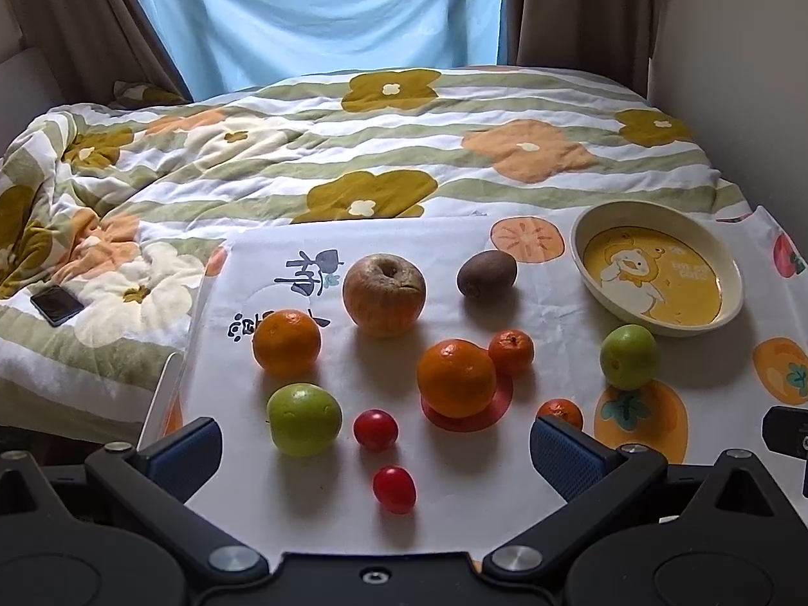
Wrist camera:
<question>Pulled directly away from the camera, would the phone lead the way ahead of the kiwi?</question>
<answer>yes</answer>
<question>Suppose the robot wants the phone dead centre in its view. Should it rotate the camera right or left?</question>
<answer>left</answer>
<question>In a camera frame with z pointing forward, is the z-offset from the kiwi to the phone positive or negative?</question>
<answer>positive</answer>
<question>Of the left or right border of the picture, which does the phone sit away from?</question>
<answer>right</answer>
